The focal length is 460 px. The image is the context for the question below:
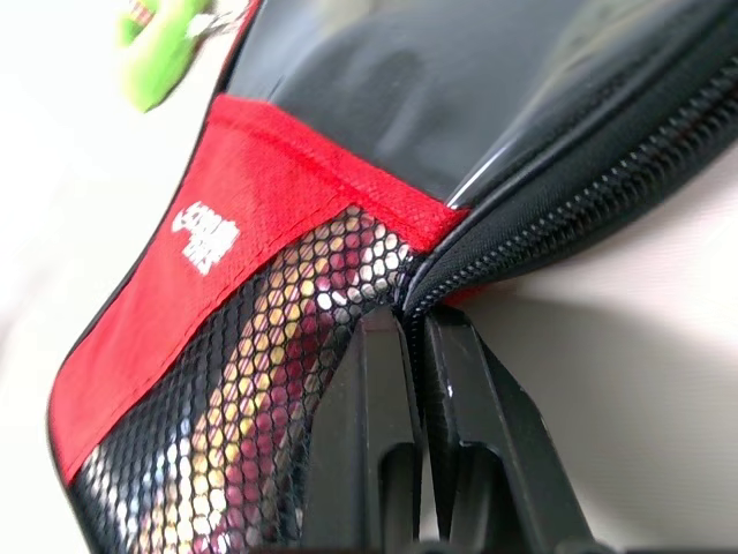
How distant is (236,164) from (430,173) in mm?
61

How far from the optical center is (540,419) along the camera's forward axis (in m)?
0.064

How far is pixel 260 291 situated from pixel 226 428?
33 mm

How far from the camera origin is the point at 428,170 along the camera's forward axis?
95mm

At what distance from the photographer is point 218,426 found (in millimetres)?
107

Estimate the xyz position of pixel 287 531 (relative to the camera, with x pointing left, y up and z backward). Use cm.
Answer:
(1.5, -5.0, -8.9)

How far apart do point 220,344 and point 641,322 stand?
92 millimetres

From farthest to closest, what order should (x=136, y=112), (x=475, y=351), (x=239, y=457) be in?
(x=136, y=112)
(x=239, y=457)
(x=475, y=351)

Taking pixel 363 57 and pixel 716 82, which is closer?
pixel 716 82

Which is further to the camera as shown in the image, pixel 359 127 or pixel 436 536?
pixel 359 127

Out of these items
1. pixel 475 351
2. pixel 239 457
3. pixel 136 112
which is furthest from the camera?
pixel 136 112

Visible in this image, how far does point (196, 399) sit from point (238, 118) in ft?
0.266

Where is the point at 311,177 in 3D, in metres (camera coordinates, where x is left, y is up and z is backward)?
(0.012, 0.024, -0.110)

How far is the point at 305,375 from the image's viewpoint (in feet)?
0.321

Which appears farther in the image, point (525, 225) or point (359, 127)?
point (359, 127)

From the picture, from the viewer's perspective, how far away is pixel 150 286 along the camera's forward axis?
0.142m

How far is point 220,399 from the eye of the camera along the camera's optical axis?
0.355ft

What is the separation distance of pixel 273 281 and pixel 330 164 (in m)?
0.031

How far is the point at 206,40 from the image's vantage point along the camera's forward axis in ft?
0.868

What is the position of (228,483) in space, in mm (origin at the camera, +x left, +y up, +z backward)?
(30, -46, -101)

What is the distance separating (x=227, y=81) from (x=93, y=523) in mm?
139

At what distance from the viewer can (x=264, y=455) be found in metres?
0.098

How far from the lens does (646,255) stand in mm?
84
